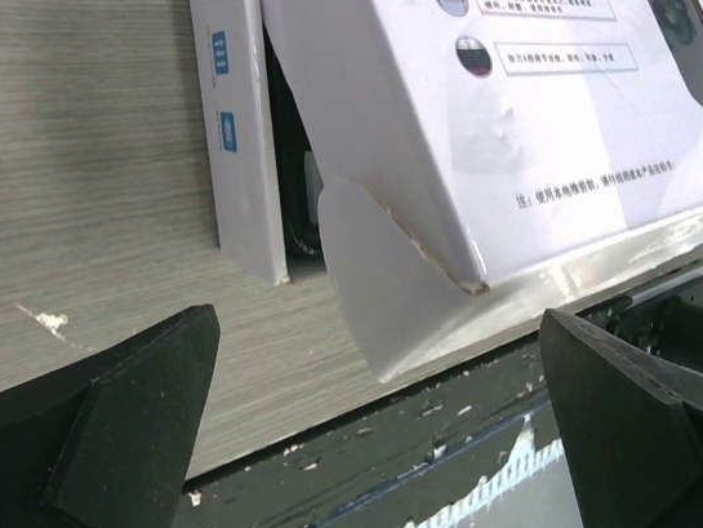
| the spot at (502,207) depth value | 14.2 cm |
| measured depth of the spot at (633,351) | 10.1 cm |
| the spot at (8,214) distance from lens | 21.8 cm |
| the spot at (443,83) depth value | 14.6 cm |
| distance from the spot at (502,207) to the spot at (250,289) | 17.0 cm |
